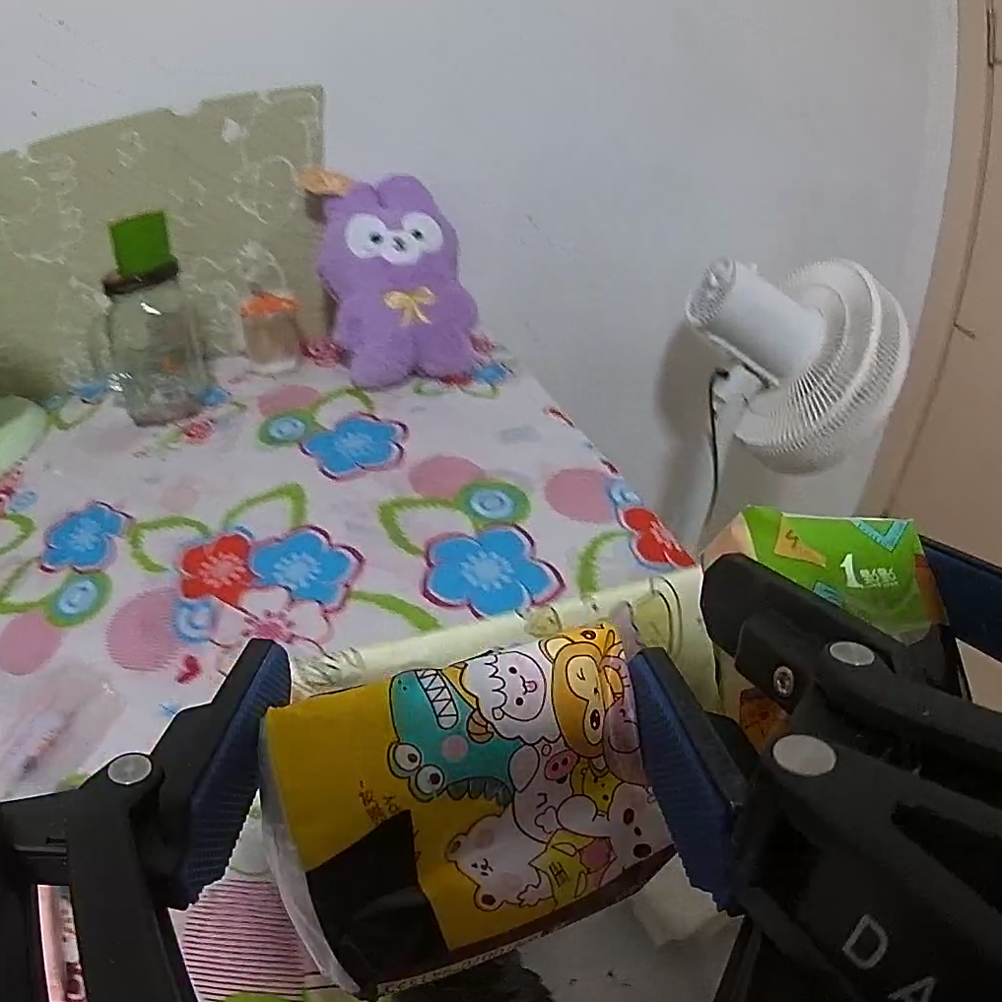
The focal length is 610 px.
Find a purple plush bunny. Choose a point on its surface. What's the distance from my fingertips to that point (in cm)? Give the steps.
Where the fingertips would meet: at (452, 650), depth ≈ 13.1 cm
Purple plush bunny: at (388, 250), depth ≈ 51.9 cm
Forward = object depth − fingertip depth = 51.9 − 13.1 = 38.8 cm
Right of the fingertips ≈ -5.8 cm
Down from the fingertips ≈ -25.4 cm
Straight-line distance = √(forward² + right² + down²) = √(38.8² + (-5.8)² + (-25.4)²) = 46.7 cm
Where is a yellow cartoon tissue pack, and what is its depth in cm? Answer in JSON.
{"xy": [448, 815], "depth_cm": 8.5}
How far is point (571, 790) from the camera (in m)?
0.09
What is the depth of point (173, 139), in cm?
48.1
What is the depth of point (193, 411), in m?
0.51
